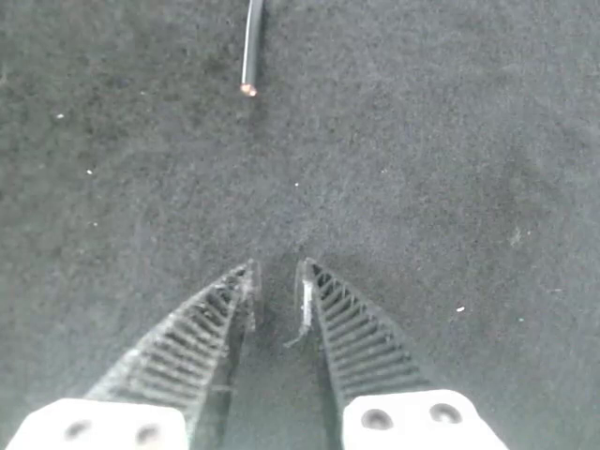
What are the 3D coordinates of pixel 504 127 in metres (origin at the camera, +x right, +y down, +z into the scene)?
(0.076, -0.033, 0.154)

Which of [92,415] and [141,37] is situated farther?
[141,37]

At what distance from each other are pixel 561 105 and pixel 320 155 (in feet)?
0.310

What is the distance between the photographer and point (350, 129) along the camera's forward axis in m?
0.144

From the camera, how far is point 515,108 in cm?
15.5

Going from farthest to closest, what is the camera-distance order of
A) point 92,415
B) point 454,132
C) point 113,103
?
point 454,132, point 113,103, point 92,415

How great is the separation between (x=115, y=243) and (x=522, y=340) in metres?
0.142

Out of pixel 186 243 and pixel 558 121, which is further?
pixel 558 121

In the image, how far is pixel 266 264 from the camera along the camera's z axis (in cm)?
13.7

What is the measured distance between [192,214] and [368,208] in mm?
58

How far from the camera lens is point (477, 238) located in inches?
5.95

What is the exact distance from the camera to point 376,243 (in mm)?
144

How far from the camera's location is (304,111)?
0.464 feet

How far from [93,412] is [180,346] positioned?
21 mm

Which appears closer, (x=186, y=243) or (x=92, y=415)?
(x=92, y=415)

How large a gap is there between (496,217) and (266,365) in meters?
0.095

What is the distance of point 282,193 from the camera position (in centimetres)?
13.9

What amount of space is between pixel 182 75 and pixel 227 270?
0.063 metres

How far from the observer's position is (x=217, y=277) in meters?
0.135

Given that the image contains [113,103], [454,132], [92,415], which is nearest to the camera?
[92,415]

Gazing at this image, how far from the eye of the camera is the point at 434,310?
0.147 metres

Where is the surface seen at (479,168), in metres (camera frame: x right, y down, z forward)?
(0.066, -0.018, 0.152)

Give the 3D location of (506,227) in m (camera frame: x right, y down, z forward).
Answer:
(0.076, 0.003, 0.153)
